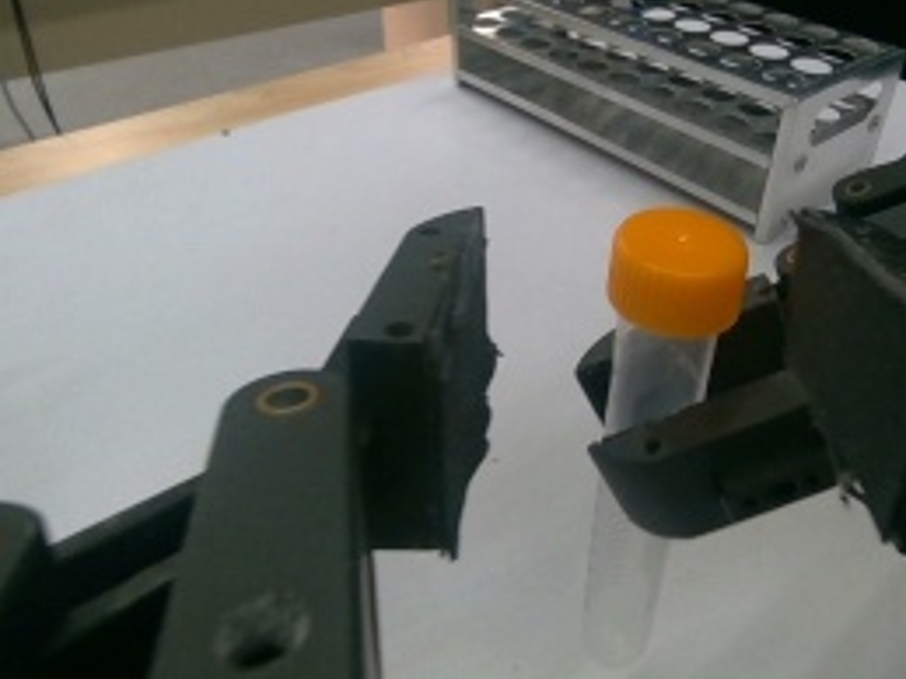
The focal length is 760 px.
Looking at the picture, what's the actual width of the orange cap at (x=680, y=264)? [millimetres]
20 millimetres.

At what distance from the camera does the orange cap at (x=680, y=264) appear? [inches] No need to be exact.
4 inches.

